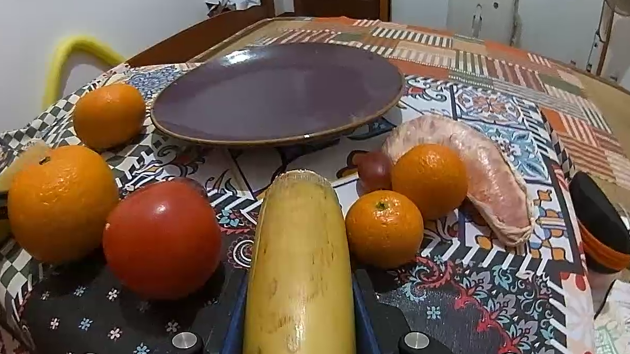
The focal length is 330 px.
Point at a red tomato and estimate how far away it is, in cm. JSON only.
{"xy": [161, 242], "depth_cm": 10.3}
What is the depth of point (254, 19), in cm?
121.3
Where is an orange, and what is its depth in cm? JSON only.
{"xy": [383, 223], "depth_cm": 12.3}
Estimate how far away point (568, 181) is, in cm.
29.4
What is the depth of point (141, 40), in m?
1.366
